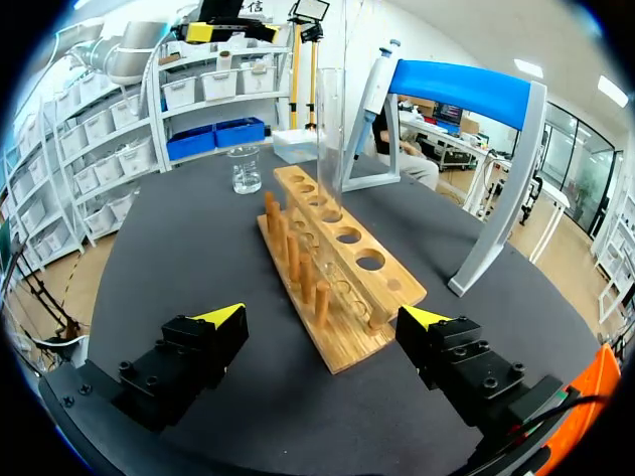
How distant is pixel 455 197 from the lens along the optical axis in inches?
79.87

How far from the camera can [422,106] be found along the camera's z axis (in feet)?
7.930

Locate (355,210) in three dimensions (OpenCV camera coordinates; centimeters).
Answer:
(6.5, -4.6, 35.6)

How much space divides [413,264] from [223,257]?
0.251 meters

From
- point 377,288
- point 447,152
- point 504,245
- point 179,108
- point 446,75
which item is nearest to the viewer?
point 377,288

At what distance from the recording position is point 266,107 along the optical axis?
1933 mm

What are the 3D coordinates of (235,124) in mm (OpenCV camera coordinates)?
(-806, -1105, 1757)

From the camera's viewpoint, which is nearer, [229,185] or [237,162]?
[237,162]

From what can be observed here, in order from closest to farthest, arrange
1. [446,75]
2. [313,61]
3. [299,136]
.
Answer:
[446,75], [299,136], [313,61]

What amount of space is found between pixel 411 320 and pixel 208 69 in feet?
7.556

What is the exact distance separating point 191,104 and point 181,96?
0.405 ft

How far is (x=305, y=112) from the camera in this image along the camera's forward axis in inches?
81.77

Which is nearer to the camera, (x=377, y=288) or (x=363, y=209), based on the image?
(x=377, y=288)

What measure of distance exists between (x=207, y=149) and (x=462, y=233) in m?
1.766

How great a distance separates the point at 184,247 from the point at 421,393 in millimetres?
348

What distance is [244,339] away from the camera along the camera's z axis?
0.099m

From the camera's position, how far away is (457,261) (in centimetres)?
26.0

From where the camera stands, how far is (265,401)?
0.440 feet

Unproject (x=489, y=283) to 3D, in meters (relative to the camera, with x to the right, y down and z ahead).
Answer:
(0.243, 0.066, 0.223)

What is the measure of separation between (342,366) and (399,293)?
82 millimetres

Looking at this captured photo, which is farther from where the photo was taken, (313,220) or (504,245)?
(504,245)

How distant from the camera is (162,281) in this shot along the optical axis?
0.224 meters

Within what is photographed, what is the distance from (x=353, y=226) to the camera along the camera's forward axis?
0.580ft
